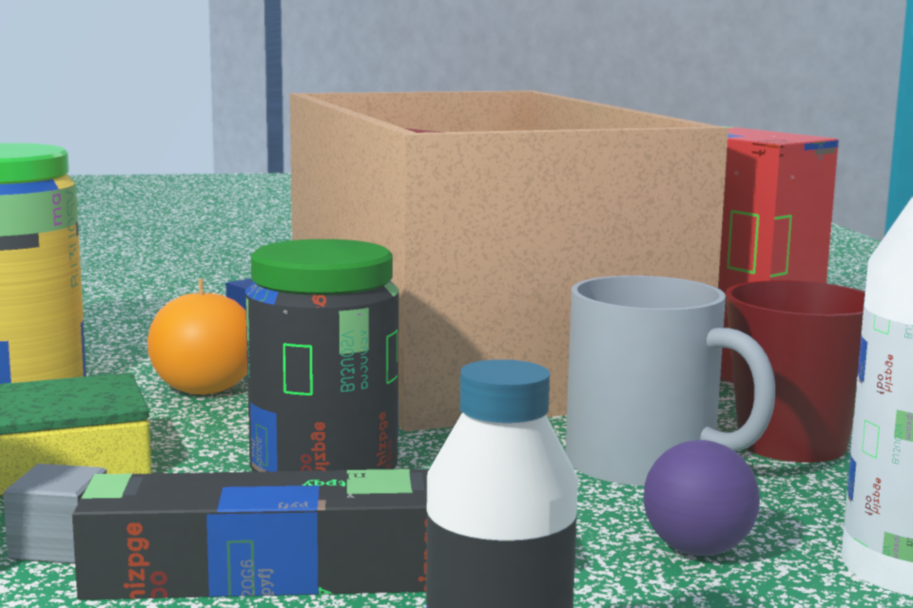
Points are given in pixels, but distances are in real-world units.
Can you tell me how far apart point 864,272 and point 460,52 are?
410.8 cm

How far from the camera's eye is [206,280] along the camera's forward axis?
1113mm

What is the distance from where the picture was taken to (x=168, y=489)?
1.784ft

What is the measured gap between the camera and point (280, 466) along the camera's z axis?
25.07 inches

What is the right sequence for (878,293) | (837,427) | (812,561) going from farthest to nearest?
(837,427) → (812,561) → (878,293)

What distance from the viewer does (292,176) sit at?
98.2cm

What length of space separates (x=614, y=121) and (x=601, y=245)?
161mm

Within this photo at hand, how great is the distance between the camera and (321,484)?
1.810 ft

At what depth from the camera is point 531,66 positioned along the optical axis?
4950mm

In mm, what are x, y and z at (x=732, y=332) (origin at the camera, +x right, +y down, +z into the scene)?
(139, 15, 645)

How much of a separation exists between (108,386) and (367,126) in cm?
21.7

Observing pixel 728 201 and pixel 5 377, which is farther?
pixel 728 201

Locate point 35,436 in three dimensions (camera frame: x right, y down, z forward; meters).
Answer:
(-0.207, 0.065, 0.631)

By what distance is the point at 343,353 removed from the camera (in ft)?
2.037

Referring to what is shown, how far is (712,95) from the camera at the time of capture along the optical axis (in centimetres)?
446.8

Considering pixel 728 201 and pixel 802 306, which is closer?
pixel 802 306

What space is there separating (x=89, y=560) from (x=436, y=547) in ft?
0.562
